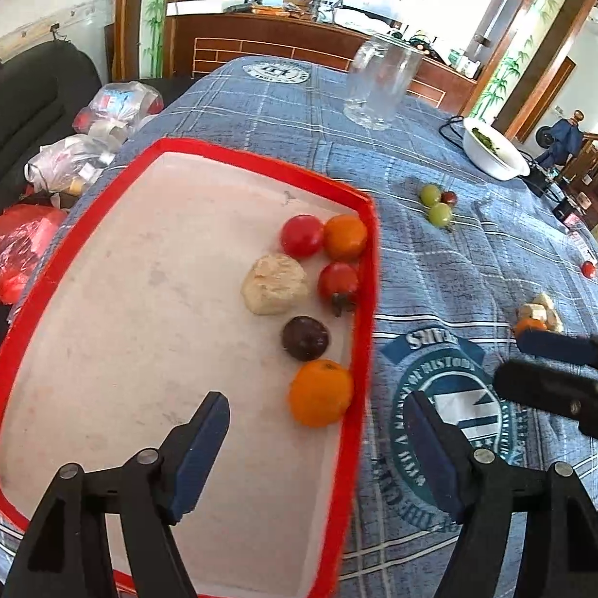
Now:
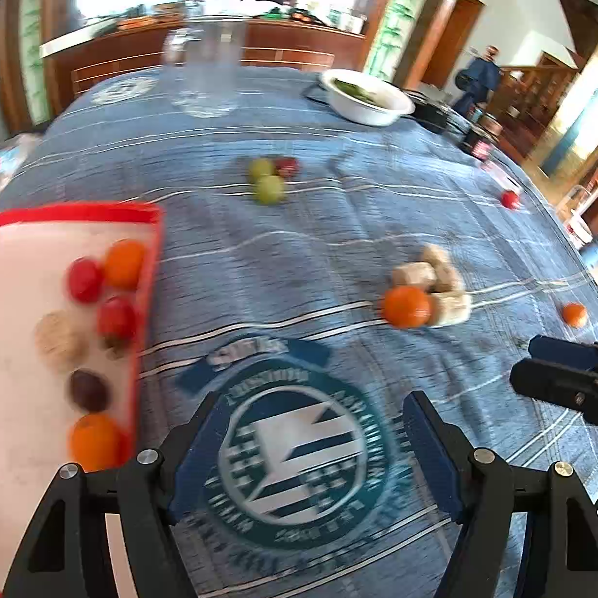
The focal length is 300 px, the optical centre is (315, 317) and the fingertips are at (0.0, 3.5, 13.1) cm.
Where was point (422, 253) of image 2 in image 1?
[536, 298]
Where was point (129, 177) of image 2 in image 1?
[318, 159]
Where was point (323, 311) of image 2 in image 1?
[482, 322]
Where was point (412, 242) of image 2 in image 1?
[529, 288]
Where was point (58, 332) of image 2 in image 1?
[291, 274]
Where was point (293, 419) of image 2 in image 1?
[460, 399]
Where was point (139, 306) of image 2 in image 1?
[364, 278]
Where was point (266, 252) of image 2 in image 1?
[445, 266]
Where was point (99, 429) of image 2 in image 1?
[343, 374]
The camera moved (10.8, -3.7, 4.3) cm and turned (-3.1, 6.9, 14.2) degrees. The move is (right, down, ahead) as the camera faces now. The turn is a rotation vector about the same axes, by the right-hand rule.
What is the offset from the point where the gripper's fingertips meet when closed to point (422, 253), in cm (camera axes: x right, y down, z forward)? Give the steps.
Same point in image 1: (536, 298)
Lens distortion: too large to triangulate
Depth by eye ~ 25.5 cm
Right of the camera ~ 9.7 cm
Down from the camera ~ -5.8 cm
From the fingertips = (right, down, depth) - fingertips = (9.7, -5.8, 25.5) - (0.0, 3.5, 13.1) = (9.7, -9.3, 12.4) cm
Would the fingertips close on that exact spot? no
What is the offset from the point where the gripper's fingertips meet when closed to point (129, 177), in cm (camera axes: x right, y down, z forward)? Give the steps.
Same point in image 1: (318, 159)
Lens distortion: too large to triangulate
Depth by eye ~ 22.7 cm
Right of the camera ~ -18.0 cm
Down from the camera ~ -13.5 cm
From the fingertips = (right, down, depth) - fingertips = (-18.0, -13.5, 22.7) - (0.0, 3.5, 13.1) = (-18.0, -17.0, 9.6) cm
Would the fingertips close on that exact spot? no
